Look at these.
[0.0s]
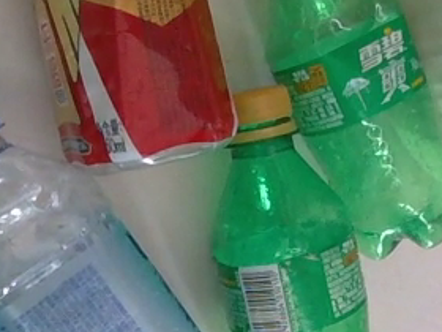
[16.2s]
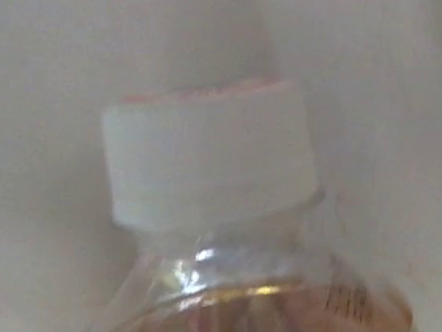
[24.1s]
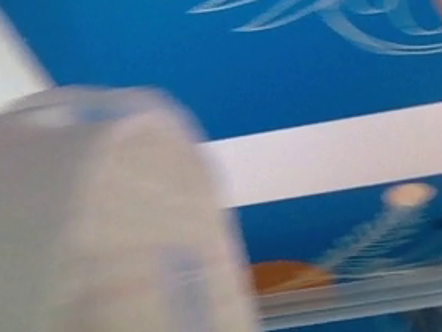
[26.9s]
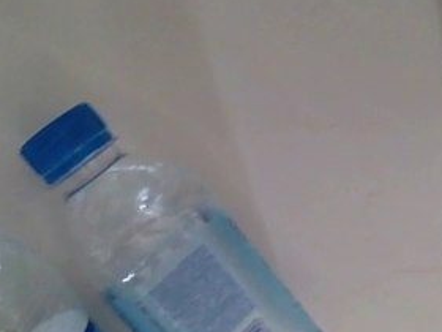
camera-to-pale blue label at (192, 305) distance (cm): 23.2
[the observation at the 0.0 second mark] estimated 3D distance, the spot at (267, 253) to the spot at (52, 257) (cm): 7.9
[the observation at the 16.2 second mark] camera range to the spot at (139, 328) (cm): 10.2
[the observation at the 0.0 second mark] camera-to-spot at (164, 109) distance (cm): 20.9
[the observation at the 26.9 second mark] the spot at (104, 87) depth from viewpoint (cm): 28.3
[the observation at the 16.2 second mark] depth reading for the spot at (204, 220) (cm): 11.5
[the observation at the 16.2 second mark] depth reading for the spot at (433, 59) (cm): 11.7
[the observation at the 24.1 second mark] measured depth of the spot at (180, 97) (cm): 57.7
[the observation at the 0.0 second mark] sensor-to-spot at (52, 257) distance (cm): 19.9
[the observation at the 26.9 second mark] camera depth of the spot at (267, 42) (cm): 31.1
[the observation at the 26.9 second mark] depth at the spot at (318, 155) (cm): 31.6
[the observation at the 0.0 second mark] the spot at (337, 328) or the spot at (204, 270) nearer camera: spot at (337, 328)
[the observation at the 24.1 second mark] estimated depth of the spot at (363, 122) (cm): 60.7
